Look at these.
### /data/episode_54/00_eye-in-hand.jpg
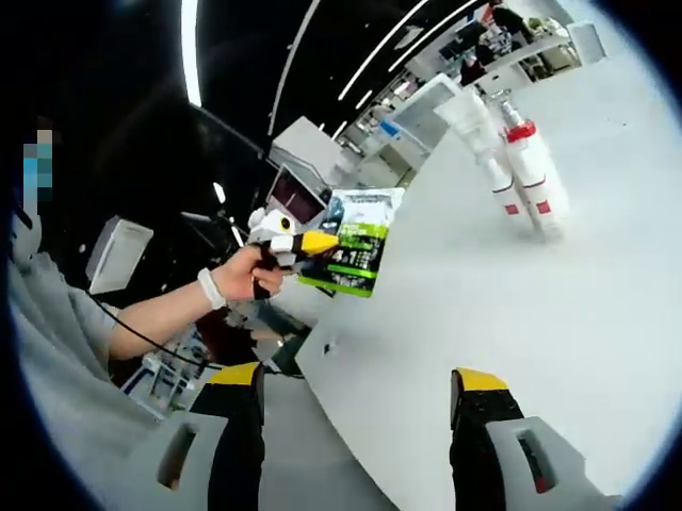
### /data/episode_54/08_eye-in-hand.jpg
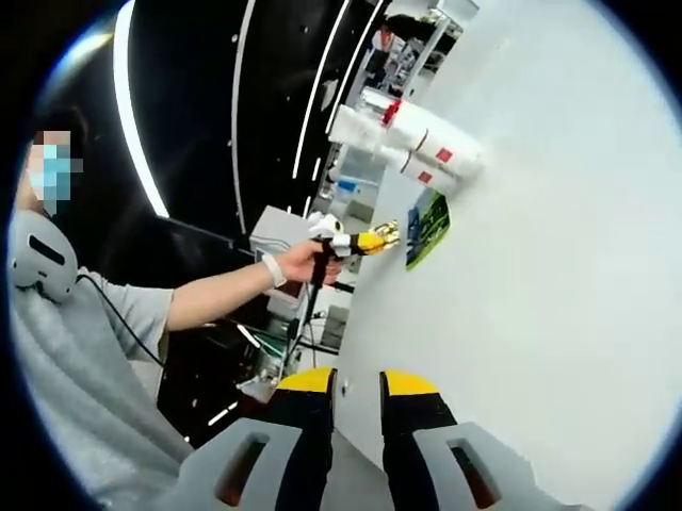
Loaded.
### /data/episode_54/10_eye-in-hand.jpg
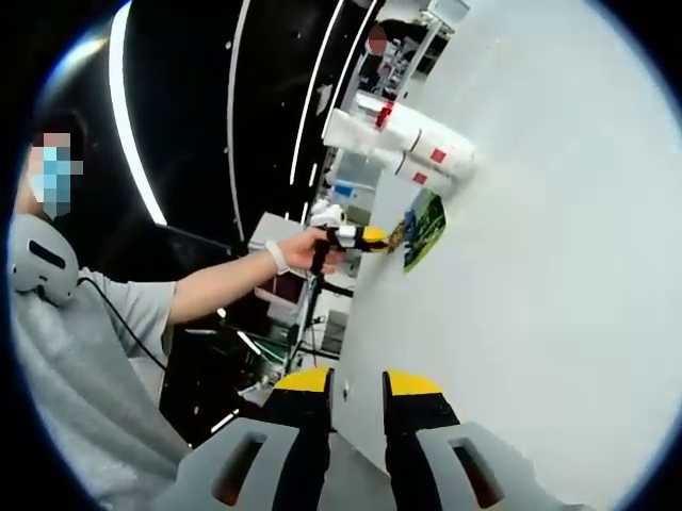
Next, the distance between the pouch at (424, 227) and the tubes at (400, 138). around 0.14 m
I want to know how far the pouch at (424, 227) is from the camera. around 0.31 m
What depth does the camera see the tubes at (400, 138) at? around 0.21 m
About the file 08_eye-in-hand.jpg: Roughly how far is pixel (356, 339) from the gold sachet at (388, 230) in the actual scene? around 0.24 m
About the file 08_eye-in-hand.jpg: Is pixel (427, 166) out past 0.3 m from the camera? no
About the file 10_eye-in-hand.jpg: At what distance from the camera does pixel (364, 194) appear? around 2.86 m
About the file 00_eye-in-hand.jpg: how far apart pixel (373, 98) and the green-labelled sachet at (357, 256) around 6.22 m
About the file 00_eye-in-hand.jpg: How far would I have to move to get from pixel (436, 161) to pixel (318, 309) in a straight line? around 1.51 m
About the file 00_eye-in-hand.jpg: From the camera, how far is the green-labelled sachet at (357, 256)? around 0.27 m
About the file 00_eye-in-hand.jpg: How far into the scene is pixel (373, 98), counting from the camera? around 4.66 m
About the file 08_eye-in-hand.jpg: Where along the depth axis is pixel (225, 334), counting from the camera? around 1.41 m
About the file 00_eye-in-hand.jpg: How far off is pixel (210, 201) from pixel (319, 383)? around 4.11 m
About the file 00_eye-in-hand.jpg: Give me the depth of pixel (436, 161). around 0.68 m
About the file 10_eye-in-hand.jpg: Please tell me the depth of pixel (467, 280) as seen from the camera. around 0.19 m
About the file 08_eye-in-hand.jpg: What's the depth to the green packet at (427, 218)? around 0.32 m
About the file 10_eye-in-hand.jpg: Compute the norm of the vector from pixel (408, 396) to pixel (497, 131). around 0.27 m
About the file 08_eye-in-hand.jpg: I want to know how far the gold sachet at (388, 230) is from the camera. around 0.41 m
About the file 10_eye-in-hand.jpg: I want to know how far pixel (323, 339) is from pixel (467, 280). around 1.72 m
